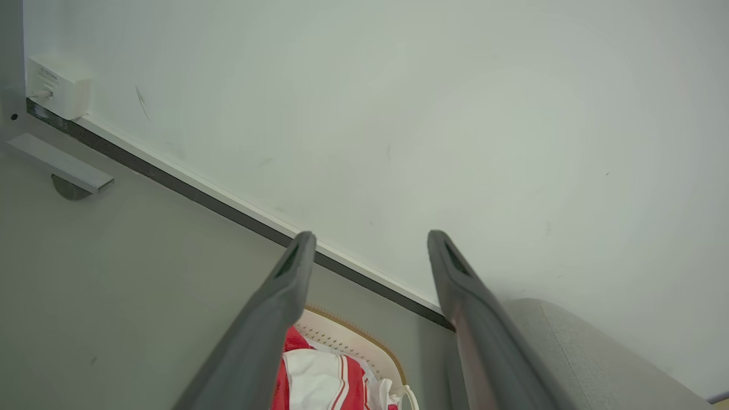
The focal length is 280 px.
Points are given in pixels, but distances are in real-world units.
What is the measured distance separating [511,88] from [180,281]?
0.709m

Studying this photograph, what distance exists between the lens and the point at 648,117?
498 mm

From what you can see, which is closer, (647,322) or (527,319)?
(527,319)

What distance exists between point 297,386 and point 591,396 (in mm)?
482

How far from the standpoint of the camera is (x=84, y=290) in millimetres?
423

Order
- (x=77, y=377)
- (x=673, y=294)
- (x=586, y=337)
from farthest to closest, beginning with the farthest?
1. (x=673, y=294)
2. (x=586, y=337)
3. (x=77, y=377)

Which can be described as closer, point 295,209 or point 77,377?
point 77,377

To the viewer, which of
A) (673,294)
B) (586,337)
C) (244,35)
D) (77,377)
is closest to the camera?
(77,377)

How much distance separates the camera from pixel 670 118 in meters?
0.493

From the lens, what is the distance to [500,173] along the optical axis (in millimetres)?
583

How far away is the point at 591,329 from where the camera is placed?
23.30 inches

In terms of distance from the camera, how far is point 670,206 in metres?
0.593

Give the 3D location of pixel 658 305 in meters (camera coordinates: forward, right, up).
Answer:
(0.769, 0.858, -0.256)

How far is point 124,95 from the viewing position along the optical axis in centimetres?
53.6

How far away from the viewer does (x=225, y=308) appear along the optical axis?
0.536 meters

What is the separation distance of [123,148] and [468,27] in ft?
2.382

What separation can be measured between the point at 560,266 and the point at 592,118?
0.385 m

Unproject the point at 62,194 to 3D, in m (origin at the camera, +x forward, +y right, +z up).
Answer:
(0.490, -0.564, 0.044)

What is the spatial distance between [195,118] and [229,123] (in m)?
0.071

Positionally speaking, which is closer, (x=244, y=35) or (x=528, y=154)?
(x=244, y=35)

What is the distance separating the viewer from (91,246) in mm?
472

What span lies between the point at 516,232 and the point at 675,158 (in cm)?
33.7

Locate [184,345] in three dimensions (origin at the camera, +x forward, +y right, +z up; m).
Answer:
(0.453, -0.300, -0.214)
